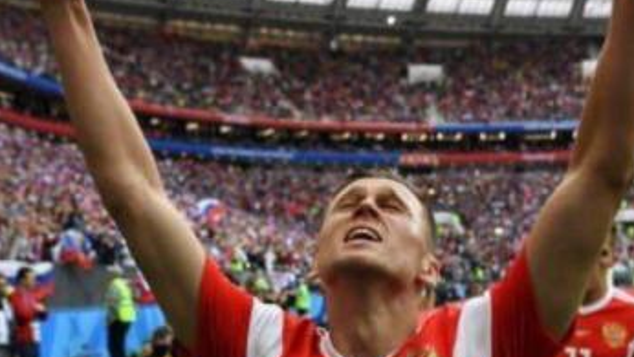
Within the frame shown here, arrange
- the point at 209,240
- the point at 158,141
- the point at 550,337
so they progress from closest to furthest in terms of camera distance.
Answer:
1. the point at 550,337
2. the point at 209,240
3. the point at 158,141

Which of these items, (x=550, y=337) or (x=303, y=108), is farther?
(x=303, y=108)

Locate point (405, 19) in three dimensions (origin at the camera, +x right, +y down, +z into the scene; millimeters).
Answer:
(4707, -8446, 61280)

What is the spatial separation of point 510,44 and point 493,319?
6506 centimetres

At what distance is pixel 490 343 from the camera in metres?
2.58

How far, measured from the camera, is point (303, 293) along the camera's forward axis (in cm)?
2431

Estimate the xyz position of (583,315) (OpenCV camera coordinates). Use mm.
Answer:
(1444, 745, 6280)

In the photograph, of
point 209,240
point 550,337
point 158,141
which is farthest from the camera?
point 158,141

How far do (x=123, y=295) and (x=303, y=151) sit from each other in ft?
165

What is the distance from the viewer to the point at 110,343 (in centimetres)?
1358

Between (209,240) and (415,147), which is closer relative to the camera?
(209,240)

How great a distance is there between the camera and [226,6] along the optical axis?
57027 mm

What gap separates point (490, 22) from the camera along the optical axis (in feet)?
206

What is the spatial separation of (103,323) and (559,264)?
17839mm

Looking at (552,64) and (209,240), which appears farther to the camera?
(552,64)

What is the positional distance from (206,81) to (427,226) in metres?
58.9

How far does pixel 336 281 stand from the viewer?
2733mm

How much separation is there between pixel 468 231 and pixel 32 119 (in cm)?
2110

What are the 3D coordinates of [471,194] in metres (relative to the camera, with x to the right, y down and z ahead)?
(8.25, 0.88, 61.78)

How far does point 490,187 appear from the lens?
62150 mm

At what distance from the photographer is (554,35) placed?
64.9 metres

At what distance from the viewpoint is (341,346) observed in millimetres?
2757

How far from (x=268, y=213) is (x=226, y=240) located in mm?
16283
